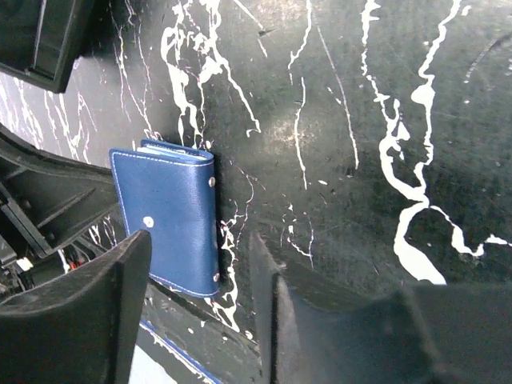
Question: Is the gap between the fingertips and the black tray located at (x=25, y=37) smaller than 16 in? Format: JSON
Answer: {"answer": true}

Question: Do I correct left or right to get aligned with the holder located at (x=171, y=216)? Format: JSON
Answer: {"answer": "left"}

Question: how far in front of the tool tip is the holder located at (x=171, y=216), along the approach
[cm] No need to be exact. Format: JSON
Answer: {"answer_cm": 6}

